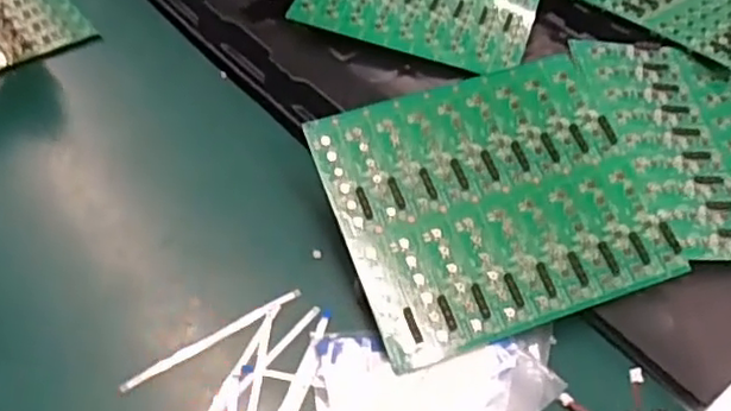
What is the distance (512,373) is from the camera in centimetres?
43.2

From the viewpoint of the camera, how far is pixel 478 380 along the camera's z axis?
1.409 feet

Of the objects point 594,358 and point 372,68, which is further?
point 372,68

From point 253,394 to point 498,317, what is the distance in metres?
0.149

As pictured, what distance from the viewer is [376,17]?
0.621 metres

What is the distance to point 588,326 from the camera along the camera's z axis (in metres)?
0.452

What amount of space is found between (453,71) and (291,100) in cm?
13.5

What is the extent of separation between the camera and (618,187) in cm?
48.4

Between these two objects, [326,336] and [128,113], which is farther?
[128,113]

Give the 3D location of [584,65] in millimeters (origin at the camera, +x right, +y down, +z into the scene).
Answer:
(163, -104, 557)

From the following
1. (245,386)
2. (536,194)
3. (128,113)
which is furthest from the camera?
(128,113)

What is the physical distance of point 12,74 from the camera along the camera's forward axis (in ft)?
1.972

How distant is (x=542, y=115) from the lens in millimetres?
503

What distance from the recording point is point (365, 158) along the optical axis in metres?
0.480

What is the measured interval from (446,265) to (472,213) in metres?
0.041

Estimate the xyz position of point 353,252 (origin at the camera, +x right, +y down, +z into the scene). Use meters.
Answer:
(-0.007, 0.029, 0.454)

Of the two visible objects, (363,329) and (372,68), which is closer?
(363,329)

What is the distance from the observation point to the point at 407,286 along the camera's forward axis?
444mm

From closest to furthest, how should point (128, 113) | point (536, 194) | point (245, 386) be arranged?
point (245, 386) < point (536, 194) < point (128, 113)

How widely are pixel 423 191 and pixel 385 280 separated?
6.6cm

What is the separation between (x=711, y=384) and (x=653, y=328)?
4.3cm

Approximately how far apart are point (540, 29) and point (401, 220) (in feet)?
0.952

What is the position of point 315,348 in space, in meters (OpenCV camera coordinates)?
(-0.030, 0.085, 0.446)
